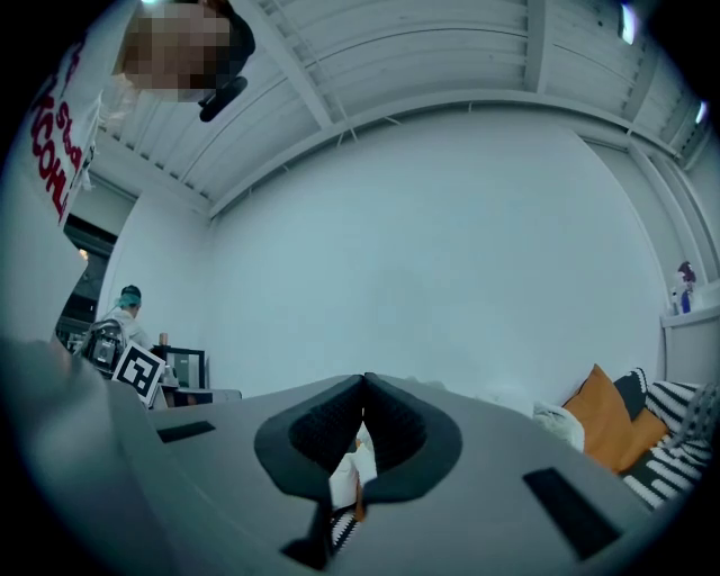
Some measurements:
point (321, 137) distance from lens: 115.7 cm
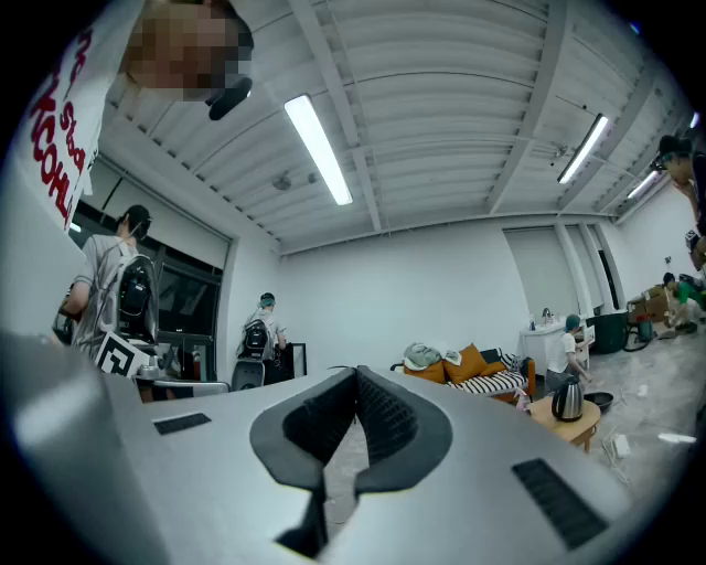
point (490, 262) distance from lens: 224.5 cm
